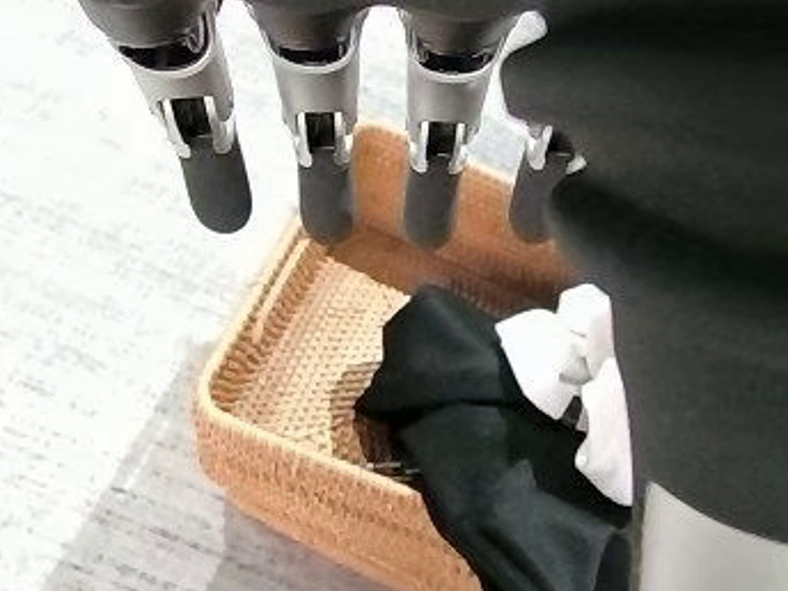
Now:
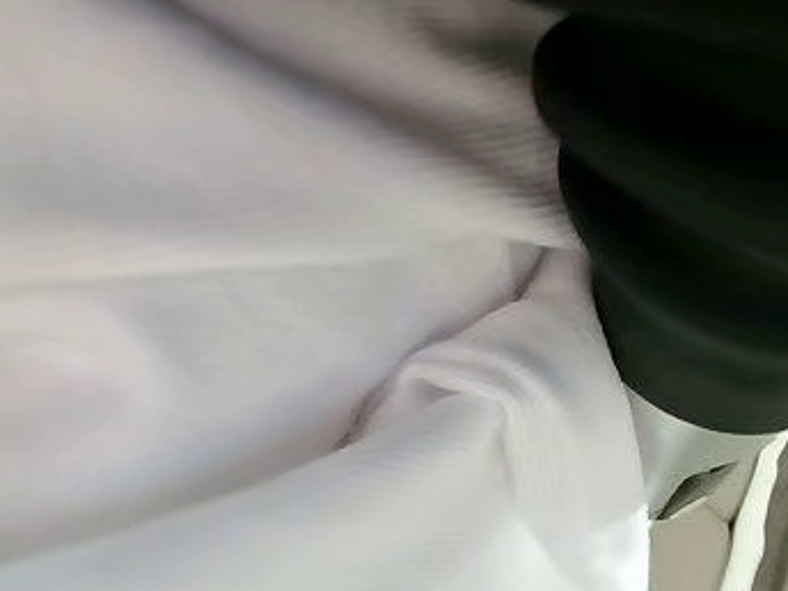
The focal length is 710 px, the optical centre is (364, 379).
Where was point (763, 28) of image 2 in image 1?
on the gripper
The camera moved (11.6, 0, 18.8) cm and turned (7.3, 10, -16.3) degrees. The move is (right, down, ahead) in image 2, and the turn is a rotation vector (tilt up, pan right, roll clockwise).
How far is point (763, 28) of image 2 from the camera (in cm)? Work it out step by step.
In image 1: it moves with the camera, so can't triangulate
Estimated depth ≈ 5.0 cm
